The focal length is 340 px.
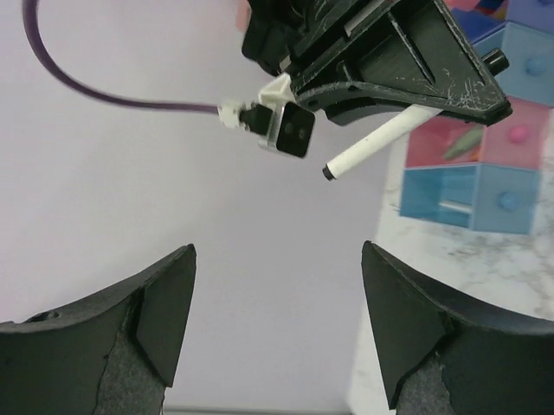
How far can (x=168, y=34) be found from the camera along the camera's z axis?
63.1cm

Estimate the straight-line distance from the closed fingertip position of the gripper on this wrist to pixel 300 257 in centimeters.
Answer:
57.7

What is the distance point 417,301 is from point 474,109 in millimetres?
129

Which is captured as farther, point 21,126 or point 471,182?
point 21,126

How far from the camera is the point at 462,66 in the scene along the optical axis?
0.576ft

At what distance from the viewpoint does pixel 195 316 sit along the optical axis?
686 millimetres

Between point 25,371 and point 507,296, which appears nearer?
point 25,371

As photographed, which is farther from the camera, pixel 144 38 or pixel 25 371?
pixel 144 38

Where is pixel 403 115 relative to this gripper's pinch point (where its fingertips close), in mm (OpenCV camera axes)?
(75, -75, 53)

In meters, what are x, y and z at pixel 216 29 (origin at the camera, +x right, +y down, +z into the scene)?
(-0.125, -0.344, 0.647)

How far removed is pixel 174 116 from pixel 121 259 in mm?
295

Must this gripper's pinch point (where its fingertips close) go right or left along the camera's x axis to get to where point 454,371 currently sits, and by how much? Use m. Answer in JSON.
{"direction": "right", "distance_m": 0.037}

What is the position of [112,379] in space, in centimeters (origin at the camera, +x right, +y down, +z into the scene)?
(-3.9, 3.9, 7.7)

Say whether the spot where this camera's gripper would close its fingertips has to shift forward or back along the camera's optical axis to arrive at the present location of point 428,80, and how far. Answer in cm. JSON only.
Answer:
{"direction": "forward", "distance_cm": 3.7}

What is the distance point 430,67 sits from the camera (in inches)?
7.33

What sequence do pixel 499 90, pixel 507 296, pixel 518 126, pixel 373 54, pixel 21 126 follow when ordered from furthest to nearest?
1. pixel 21 126
2. pixel 507 296
3. pixel 518 126
4. pixel 373 54
5. pixel 499 90

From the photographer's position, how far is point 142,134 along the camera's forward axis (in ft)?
2.10

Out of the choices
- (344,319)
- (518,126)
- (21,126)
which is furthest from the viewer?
(344,319)

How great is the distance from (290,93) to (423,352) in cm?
21.8

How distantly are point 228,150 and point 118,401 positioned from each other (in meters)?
0.62

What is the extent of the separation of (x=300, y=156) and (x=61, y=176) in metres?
0.54

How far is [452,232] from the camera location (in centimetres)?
50.2

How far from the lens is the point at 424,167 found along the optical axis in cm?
46.9

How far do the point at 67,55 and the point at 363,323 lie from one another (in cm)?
78.3

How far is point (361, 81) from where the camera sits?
21.0cm

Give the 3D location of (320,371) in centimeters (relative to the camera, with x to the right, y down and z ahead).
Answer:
(8.6, 36.1, 74.8)

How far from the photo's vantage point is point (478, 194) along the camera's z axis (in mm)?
360
